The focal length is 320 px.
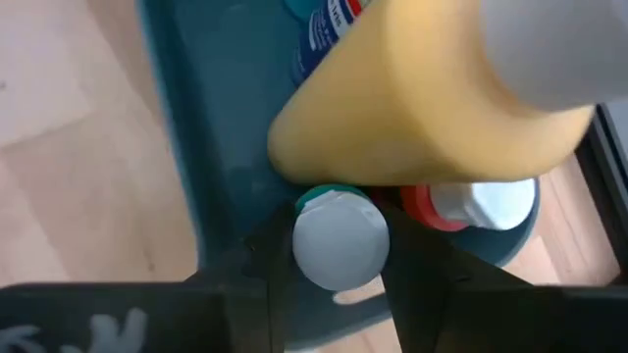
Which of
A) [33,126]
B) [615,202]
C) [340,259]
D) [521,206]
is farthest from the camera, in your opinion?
[615,202]

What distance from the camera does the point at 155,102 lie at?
0.551 ft

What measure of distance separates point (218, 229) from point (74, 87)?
0.341 feet

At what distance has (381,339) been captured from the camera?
0.20 meters

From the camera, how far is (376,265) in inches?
3.43

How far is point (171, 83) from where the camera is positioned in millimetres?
134

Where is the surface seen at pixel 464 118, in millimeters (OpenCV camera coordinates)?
(26, -10, 53)

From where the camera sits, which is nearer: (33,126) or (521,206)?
(521,206)

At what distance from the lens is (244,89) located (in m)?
0.18

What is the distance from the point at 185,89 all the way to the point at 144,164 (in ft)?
0.15

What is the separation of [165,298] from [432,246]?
56 millimetres

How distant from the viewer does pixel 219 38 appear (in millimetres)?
174

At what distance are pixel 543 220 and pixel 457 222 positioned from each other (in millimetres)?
168

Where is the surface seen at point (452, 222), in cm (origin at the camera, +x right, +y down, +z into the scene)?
(5.5, 1.7, 12.4)

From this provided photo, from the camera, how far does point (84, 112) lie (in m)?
0.16

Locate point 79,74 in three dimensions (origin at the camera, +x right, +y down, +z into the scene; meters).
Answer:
(-0.116, -0.052, 0.158)

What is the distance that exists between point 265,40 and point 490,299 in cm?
17.4

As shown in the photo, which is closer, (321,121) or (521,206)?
(321,121)

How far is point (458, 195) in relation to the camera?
0.359 ft

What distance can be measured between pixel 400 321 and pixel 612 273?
287 millimetres

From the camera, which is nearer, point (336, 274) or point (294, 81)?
point (336, 274)

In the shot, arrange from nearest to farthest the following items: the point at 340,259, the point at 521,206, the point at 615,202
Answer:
the point at 340,259 → the point at 521,206 → the point at 615,202

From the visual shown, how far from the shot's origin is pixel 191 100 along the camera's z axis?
161 millimetres
